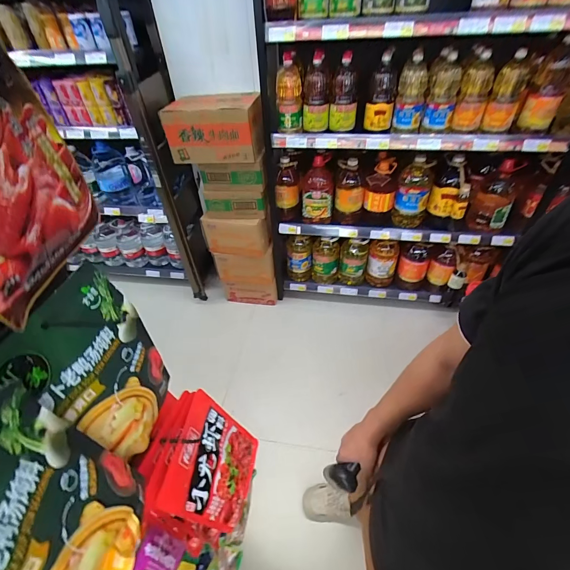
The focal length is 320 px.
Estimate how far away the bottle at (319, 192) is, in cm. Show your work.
Endpoints: (319, 153), (315, 223)
Physical span ≈ 34.6 cm
Span in the image = √((319 − 315)² + (223 − 153)²) = 70 px
Distance from the camera = focal length × physical span / span in the image = 320 × 34.6 / 70 = 158.2 cm
